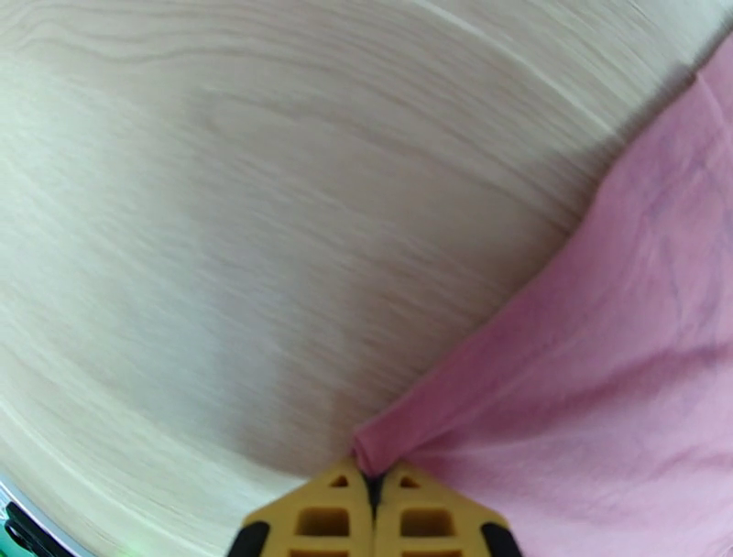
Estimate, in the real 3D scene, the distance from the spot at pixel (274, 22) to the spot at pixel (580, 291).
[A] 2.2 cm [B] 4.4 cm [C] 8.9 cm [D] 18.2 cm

C

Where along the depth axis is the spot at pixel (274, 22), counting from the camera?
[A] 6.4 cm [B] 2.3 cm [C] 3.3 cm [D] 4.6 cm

A

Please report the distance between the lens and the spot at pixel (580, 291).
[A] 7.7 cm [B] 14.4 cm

A

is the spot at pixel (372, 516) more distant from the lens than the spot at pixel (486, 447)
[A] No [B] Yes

A

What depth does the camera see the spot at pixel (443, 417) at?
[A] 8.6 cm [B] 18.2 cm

A

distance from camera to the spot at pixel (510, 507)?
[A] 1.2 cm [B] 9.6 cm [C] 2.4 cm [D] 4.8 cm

B

